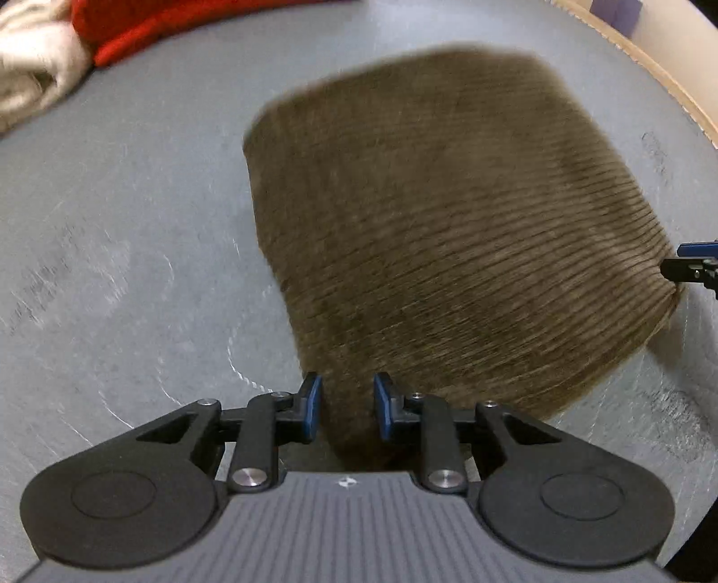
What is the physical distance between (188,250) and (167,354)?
0.083 metres

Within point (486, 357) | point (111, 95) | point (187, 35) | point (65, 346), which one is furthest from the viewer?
point (187, 35)

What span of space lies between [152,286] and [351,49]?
0.407 m

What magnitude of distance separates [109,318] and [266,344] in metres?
0.135

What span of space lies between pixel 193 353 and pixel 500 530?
0.206 metres

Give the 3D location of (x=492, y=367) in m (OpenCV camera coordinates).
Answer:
(0.064, 0.029, 0.140)

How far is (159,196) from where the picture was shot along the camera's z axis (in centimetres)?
26.1

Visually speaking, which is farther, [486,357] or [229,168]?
[229,168]

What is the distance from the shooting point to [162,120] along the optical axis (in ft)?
1.033

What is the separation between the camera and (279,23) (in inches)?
17.40

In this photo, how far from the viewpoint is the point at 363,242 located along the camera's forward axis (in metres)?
0.158

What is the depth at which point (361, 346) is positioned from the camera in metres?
0.154

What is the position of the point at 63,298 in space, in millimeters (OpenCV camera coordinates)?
(-256, -4, 220)

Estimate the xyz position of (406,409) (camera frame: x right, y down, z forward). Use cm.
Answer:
(1.8, 3.5, 10.6)

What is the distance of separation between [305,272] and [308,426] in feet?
0.286

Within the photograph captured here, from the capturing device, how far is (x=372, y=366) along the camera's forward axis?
0.151 meters

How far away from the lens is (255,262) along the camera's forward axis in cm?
23.1

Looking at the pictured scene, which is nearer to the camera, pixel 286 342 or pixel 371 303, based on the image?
pixel 371 303

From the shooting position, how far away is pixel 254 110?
310 mm

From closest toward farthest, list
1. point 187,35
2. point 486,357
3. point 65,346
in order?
1. point 486,357
2. point 65,346
3. point 187,35

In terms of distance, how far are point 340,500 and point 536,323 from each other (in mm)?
127

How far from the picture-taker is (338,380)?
0.506 ft
